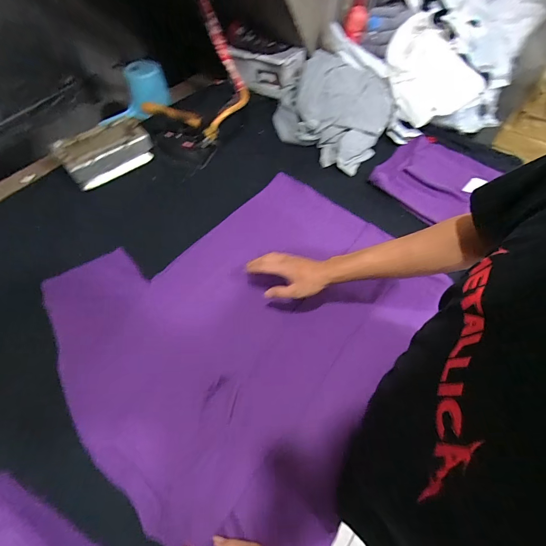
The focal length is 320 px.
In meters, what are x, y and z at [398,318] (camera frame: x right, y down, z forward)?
(0.260, 0.093, 0.655)

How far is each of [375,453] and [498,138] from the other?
4.366ft

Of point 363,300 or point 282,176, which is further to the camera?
point 282,176

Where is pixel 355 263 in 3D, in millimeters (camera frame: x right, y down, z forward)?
(147, -17, 563)

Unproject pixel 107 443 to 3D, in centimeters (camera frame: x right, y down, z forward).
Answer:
(-27.3, 28.1, 52.3)

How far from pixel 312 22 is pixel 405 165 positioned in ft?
1.73

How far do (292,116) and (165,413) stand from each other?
849 millimetres

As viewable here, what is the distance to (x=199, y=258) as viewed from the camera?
713 mm

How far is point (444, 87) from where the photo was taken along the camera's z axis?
93.4 cm

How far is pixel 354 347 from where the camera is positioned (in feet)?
2.04

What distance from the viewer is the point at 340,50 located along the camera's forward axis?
95.1 centimetres

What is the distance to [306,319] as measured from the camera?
0.65m

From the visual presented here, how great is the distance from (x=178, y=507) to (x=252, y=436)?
148mm

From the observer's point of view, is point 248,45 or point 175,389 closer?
point 175,389

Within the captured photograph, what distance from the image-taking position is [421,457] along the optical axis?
508 mm

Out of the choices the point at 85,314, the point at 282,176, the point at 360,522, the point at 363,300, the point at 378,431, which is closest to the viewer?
the point at 360,522

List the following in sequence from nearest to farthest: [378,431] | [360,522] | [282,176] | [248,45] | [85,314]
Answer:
[360,522] < [378,431] < [85,314] < [282,176] < [248,45]

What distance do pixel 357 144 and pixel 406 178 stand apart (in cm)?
16.7

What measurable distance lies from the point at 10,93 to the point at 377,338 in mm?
1359

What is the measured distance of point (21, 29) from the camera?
1011mm

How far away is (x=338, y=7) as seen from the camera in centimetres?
94.7

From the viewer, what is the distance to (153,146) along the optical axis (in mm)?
876
